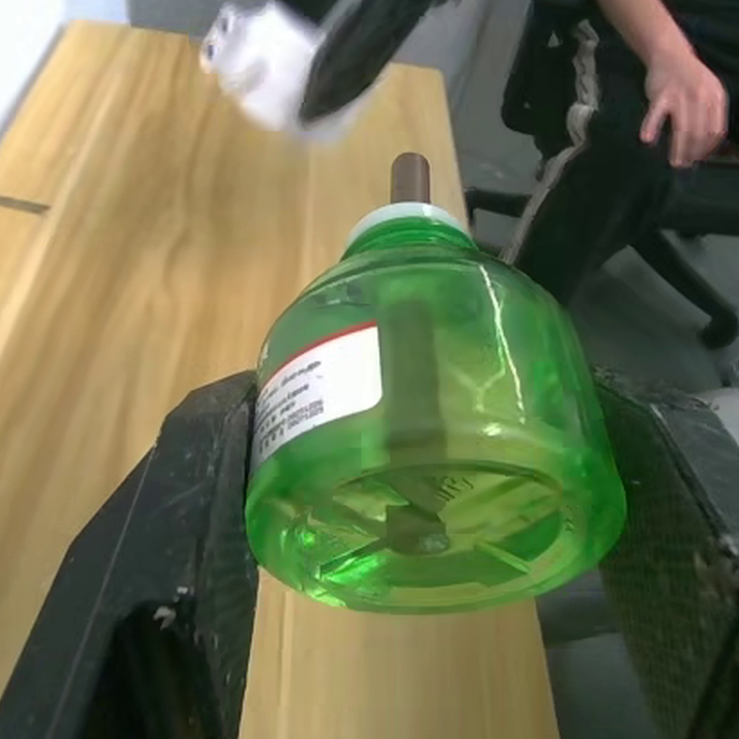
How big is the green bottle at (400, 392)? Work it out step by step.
True size: about 5.5 cm
Opposite edges: (354, 231), (463, 610)
Size in the image = sqrt((463 - 354)^2 + (610 - 231)^2) = 394 px
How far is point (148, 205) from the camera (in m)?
0.42
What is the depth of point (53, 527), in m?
0.27
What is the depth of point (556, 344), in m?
0.08
